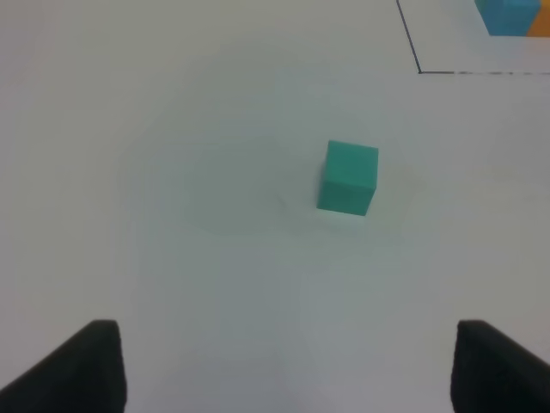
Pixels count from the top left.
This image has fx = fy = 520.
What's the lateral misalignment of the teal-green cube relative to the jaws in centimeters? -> 4.9 centimetres to the right
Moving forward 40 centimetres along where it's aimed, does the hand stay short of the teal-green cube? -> no
